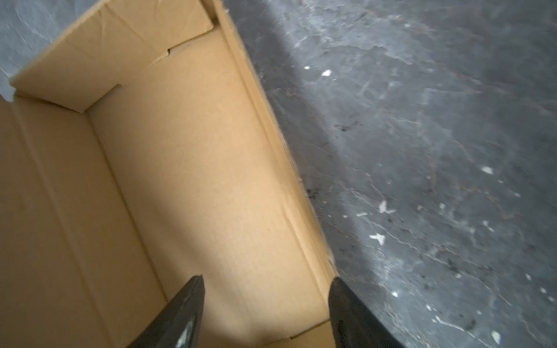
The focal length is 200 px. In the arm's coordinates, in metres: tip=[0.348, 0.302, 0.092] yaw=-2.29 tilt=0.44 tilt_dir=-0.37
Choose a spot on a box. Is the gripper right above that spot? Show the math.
Box: at (151, 190)
Where the gripper would land: (278, 229)
Error right in the picture ≈ -0.124 m
Error up in the picture ≈ 0.031 m
Picture right, in the arm's axes = (cos(yaw), sin(yaw)) = (cos(-2.29), sin(-2.29)) = (-0.659, -0.752)
Picture up, in the arm's axes = (-sin(yaw), cos(yaw)) = (0.752, -0.659)
Move = error right × picture right + error up × picture up = -0.124 × (-0.659, -0.752) + 0.031 × (0.752, -0.659) = (0.105, 0.073) m
Goal = tip + move = (0.348, 0.302) + (0.105, 0.073) = (0.453, 0.375) m
Length of the move = √(0.105² + 0.073²) = 0.128 m
Lined up (within 0.02 m)? 0.128 ≥ 0.02, so no
